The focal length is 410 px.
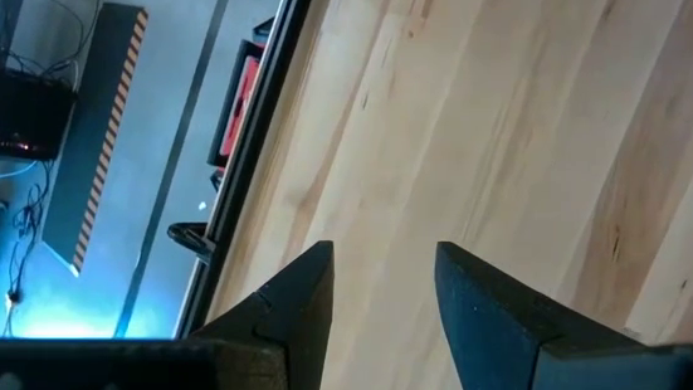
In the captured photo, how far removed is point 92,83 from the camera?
7.682 ft

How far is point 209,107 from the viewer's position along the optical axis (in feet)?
5.856

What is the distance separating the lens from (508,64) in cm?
32.1

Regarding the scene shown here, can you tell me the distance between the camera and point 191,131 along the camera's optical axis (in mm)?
1841

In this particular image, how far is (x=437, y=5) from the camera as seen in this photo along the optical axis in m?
0.357

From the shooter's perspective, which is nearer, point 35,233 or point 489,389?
point 489,389

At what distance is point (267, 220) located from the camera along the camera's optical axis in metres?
0.441

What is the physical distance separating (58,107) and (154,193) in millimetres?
1024

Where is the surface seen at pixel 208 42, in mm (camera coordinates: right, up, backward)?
(-626, 692, -1837)

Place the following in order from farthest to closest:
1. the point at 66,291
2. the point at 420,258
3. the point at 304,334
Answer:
the point at 66,291, the point at 420,258, the point at 304,334

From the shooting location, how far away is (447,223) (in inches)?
13.31

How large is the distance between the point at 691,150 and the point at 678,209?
0.128ft

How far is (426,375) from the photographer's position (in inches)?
13.24

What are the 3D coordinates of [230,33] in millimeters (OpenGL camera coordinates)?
(-501, 701, -1757)

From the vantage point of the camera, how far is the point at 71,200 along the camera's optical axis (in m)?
2.369

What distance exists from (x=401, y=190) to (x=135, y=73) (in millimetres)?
2204

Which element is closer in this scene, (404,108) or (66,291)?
(404,108)

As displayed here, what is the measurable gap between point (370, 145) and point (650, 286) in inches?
9.40

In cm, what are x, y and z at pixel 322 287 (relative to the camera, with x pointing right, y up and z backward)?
(-0.5, -1.9, -8.2)

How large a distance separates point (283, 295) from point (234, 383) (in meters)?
0.037

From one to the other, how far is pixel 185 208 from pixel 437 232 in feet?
5.492

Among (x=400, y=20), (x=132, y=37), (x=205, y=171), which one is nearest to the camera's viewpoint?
(x=400, y=20)

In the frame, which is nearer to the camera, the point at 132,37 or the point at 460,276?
the point at 460,276
